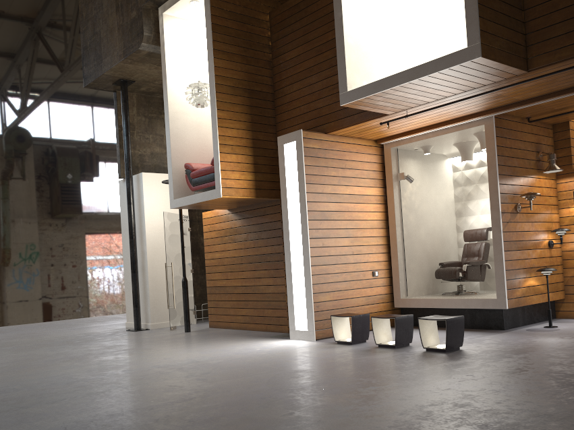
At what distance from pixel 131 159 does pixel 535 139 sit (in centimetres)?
770

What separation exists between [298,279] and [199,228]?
220 inches

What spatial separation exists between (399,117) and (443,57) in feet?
5.82

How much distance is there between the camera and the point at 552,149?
936 cm

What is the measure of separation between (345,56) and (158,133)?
702 centimetres

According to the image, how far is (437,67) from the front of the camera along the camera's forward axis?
252 inches

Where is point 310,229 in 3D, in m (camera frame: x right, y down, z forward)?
(0.35, 0.21, 8.72)

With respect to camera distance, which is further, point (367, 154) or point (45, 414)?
point (367, 154)

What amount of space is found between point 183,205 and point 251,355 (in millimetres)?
3461

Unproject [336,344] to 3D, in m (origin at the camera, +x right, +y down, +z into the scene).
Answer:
(0.67, 1.76, 8.06)

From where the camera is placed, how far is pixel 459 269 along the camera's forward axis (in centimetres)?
941

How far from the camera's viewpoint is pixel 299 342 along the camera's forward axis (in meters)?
8.47

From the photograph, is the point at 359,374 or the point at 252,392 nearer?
the point at 252,392

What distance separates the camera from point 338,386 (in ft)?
17.2

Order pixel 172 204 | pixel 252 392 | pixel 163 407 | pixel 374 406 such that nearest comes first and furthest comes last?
1. pixel 374 406
2. pixel 163 407
3. pixel 252 392
4. pixel 172 204

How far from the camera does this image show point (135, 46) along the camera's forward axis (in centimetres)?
1082

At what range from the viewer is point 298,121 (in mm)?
9588

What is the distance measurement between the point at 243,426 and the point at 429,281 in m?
6.53

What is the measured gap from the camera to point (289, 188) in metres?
9.00

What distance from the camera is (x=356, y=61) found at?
7.60 meters

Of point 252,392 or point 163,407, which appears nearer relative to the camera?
point 163,407

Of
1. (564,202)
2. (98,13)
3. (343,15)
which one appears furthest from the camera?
(98,13)

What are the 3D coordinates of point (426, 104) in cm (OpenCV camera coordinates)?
(180, -141, 774)
